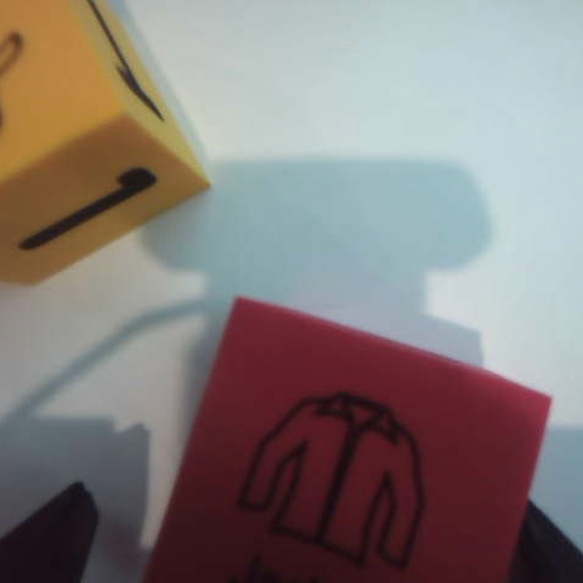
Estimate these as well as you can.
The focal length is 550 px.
For the fingers to point right at the yellow block, the wrist-cam view says move up.
Looking down the gripper's axis, the fingertips are behind the yellow block by 1 inch.
To line up with the yellow block, the gripper must shift left.
